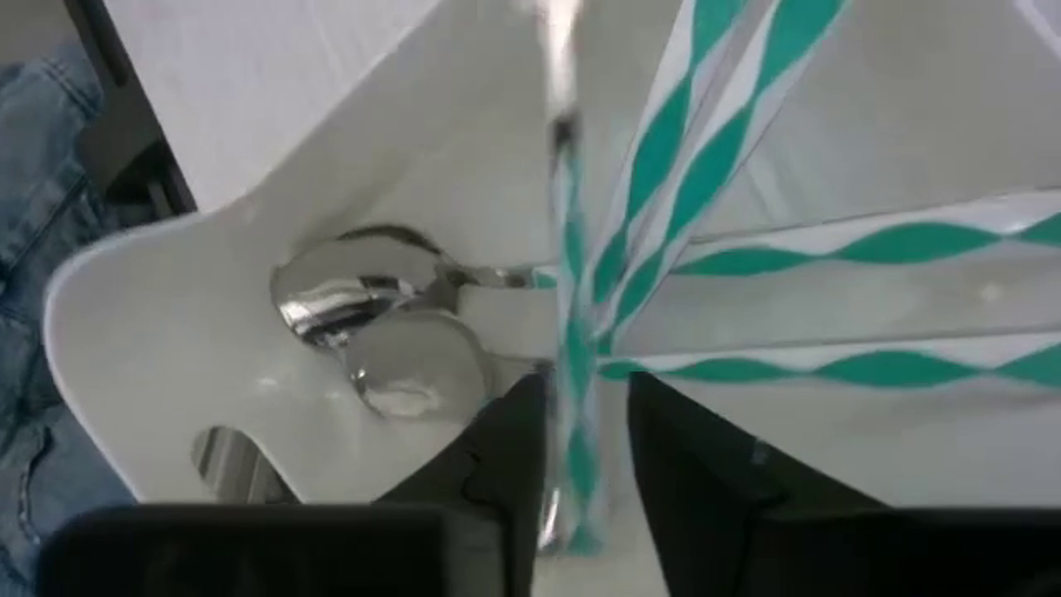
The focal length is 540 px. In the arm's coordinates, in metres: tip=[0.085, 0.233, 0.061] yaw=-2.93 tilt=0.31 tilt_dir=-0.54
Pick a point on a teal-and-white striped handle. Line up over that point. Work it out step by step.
Teal-and-white striped handle: pixel (571, 359)
Where the gripper would land: (604, 350)
Offset right in the image ~ -0.007 m
Offset up in the image ~ 0.000 m
Image right, in the arm's axes = (cos(yaw), sin(yaw)) = (cos(-2.93), sin(-2.93)) = (-0.978, -0.210)
Image up, in the arm's axes = (-sin(yaw), cos(yaw)) = (0.210, -0.978)
Move = offset right * image right + offset up * image up = -0.007 * (-0.978, -0.210) + 0.000 * (0.210, -0.978) = (0.007, 0.001) m
Target = tip + move = (0.085, 0.233) + (0.007, 0.001) = (0.092, 0.234) m
Length of the move = sqrt(0.007**2 + 0.001**2) = 0.007 m
Lined up before moving (within 0.02 m)? 0.007 < 0.02, so yes
